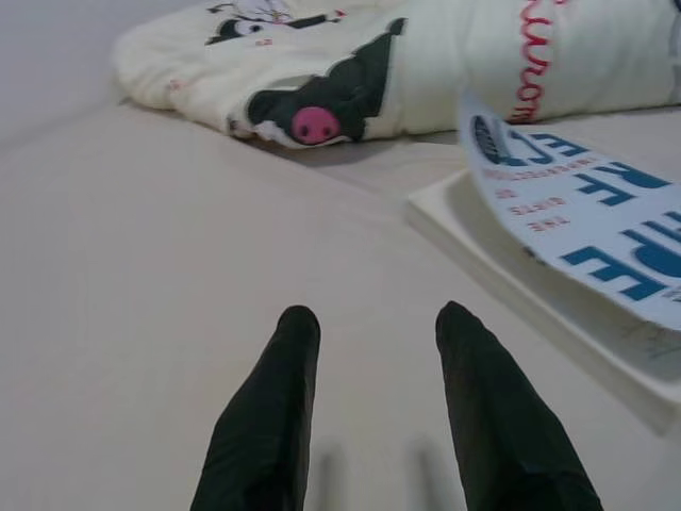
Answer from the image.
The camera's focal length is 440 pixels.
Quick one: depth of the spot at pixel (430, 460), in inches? About 7.2in from the camera.
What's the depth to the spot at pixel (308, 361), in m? Maybe 0.085m.
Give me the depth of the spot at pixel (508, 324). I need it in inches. Its depth is about 9.0in.
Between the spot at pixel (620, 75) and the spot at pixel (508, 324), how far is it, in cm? Around 24.2cm.
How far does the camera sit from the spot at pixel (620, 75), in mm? That's 335mm.
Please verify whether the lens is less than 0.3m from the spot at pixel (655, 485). Yes.
